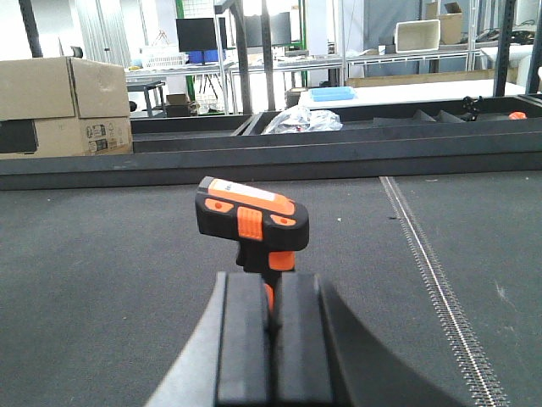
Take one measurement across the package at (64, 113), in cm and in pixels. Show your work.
Actual span ≈ 22.4 cm
Endpoints: (62, 57), (66, 155)
Span in the image = √((66 − 62)² + (155 − 57)²) = 98 px
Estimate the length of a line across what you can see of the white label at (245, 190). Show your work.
Actual span ≈ 5.8 cm
Endpoints: (212, 183), (274, 196)
Span in the image = √((274 − 212)² + (196 − 183)²) = 63 px
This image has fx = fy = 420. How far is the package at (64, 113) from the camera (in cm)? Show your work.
Distance = focal length × actual span ÷ span in the image = 420 × 22.4 ÷ 98 = 96.0 cm
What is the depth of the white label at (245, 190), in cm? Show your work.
Distance = focal length × actual span ÷ span in the image = 420 × 5.8 ÷ 63 = 38.7 cm
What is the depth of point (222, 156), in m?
0.937
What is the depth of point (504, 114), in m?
1.757
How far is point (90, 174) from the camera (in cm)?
98.8
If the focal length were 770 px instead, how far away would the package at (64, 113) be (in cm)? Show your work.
Distance = focal length × actual span ÷ span in the image = 770 × 22.4 ÷ 98 = 176.0 cm
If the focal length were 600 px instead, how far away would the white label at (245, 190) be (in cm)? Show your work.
Distance = focal length × actual span ÷ span in the image = 600 × 5.8 ÷ 63 = 55.2 cm
